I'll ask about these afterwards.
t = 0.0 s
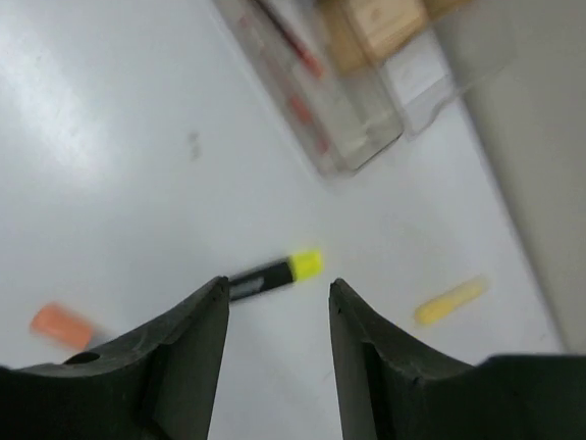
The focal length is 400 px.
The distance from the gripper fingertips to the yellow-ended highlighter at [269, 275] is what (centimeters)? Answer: 25.1 cm.
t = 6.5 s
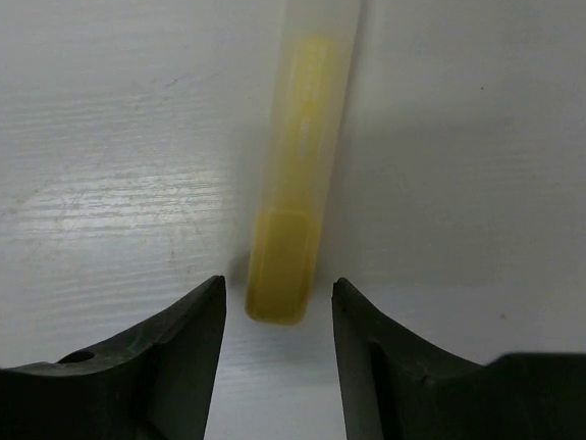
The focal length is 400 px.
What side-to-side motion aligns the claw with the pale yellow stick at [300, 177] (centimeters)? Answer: 0.8 cm right.
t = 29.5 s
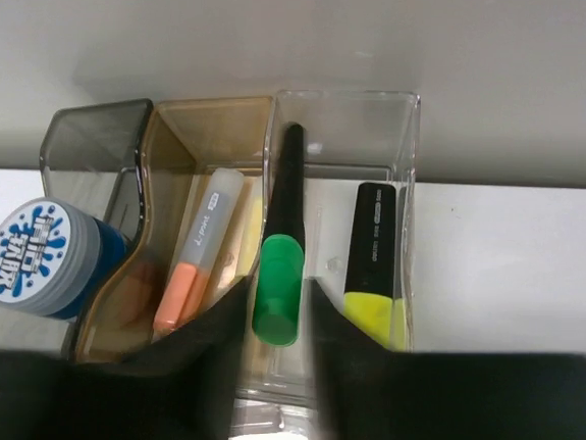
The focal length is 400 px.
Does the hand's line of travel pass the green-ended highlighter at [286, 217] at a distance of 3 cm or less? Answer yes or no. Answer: Yes.
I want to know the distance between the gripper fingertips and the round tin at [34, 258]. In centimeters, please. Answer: 14.6 cm.
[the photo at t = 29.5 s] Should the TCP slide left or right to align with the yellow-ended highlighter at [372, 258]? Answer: Right.
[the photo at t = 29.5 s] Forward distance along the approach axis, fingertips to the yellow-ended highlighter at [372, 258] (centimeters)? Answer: 5.7 cm.
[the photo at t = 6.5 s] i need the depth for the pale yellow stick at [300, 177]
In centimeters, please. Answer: 14.1 cm.
